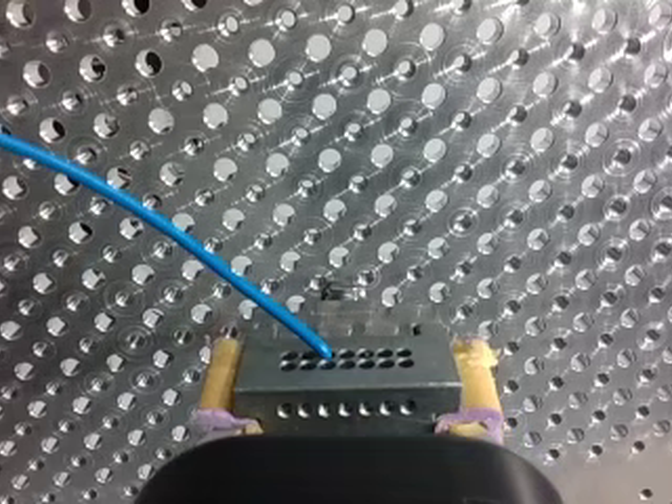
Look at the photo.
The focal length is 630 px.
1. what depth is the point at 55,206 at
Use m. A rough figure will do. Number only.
0.25
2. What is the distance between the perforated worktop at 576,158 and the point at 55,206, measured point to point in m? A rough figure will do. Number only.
0.20
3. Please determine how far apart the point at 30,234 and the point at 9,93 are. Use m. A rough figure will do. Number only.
0.06
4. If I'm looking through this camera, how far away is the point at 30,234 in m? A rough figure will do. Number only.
0.25
